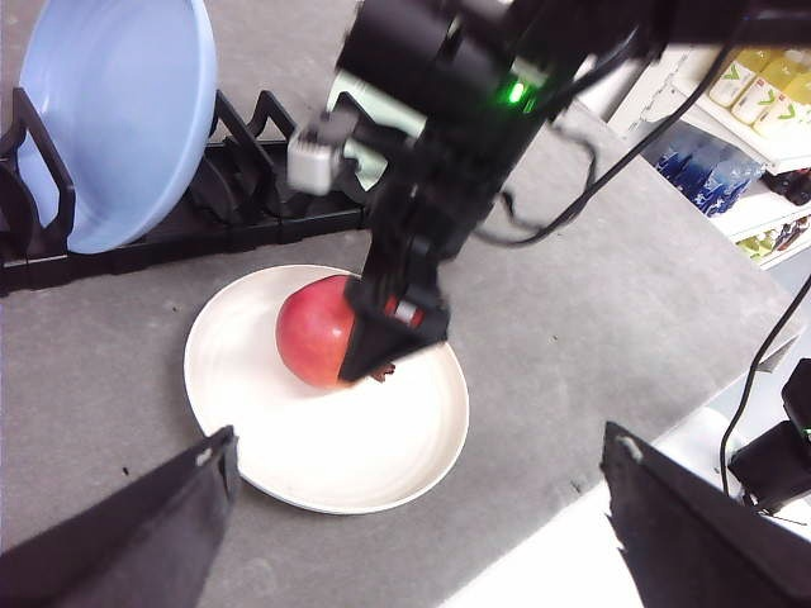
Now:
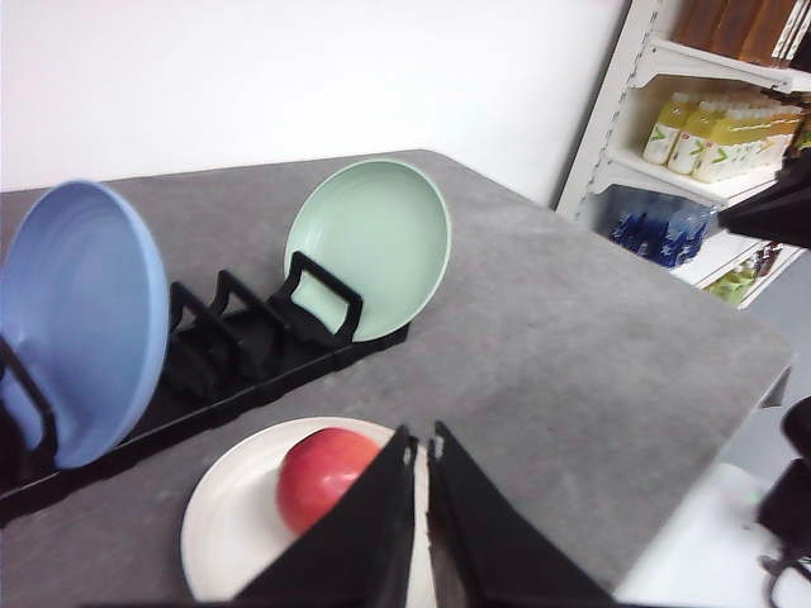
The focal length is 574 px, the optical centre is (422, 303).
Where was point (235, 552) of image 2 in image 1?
[233, 374]
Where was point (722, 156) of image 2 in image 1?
[791, 114]
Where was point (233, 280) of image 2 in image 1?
[275, 105]
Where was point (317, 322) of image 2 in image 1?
[351, 173]
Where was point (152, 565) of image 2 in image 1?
[151, 366]
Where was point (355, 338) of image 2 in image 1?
hidden
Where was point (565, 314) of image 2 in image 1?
[595, 232]
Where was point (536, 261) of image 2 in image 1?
[579, 172]
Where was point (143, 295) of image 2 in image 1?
[187, 87]
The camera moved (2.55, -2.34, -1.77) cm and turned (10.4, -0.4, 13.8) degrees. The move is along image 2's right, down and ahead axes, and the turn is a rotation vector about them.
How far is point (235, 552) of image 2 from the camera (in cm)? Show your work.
In image 1: (233, 374)
Lens distortion: small
Without the rotation = (233, 374) rotated by (-10.4, 0.4, -13.8) degrees = (265, 528)
Shift in x = 265 − 235 = 30 px
Pixels from centre = 265 − 422 = -157 px
Depth = (focal length × move right − pixels from centre × move ahead) / shift = (574 × 2.55 − (-157) × (-1.77)) / 30 = (1463.7 − 277.89) / 30 = 1185.81 / 30 = 39.5 cm
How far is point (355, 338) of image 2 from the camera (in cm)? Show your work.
In image 1: hidden, so can't triangulate
Estimated depth ≈ 57.9 cm
